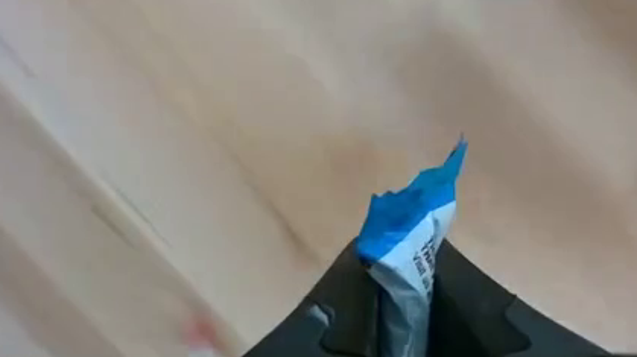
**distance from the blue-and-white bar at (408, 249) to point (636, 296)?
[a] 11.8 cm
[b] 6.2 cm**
a

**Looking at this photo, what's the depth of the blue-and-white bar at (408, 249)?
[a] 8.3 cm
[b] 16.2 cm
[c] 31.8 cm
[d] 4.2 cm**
a

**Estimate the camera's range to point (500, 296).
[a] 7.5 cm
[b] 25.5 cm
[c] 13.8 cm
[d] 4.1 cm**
a

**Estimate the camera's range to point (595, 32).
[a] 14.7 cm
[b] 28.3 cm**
a

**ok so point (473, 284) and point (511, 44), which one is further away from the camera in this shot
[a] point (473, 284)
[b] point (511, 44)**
b

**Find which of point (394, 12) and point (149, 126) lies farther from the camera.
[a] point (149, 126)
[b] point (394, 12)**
a

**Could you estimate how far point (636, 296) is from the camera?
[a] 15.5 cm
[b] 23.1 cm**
a

